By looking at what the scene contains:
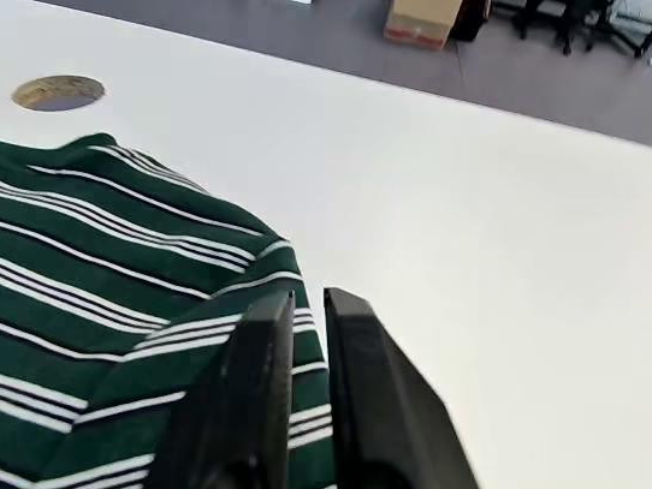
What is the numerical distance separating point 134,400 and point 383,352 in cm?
10.1

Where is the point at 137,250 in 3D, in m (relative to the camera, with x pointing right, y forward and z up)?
(-0.089, 0.173, -0.003)

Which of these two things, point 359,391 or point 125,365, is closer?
point 359,391

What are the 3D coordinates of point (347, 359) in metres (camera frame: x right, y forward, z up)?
(0.004, 0.067, -0.021)

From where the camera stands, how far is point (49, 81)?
0.859ft

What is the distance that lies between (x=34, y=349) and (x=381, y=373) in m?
0.138

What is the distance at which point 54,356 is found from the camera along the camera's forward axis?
0.133 m

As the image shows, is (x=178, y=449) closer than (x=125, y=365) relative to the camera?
Yes

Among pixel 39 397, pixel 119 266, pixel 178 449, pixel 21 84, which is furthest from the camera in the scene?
pixel 21 84

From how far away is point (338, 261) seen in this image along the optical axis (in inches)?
7.79

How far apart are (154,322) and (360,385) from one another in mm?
118

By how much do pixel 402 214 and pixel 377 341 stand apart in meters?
0.173

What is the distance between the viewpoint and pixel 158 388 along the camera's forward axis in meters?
0.127

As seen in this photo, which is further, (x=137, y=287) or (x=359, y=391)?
(x=137, y=287)

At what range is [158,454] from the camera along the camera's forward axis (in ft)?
0.183

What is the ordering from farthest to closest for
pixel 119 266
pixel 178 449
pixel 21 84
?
pixel 21 84, pixel 119 266, pixel 178 449

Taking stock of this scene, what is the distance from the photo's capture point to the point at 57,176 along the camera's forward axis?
0.662 feet

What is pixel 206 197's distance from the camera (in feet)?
0.669

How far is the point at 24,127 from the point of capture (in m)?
0.225

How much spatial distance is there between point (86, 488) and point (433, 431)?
112 millimetres

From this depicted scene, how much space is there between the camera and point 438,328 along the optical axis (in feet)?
0.608

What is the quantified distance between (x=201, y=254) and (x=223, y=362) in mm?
118

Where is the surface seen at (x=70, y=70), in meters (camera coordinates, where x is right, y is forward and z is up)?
(-0.191, 0.275, 0.131)
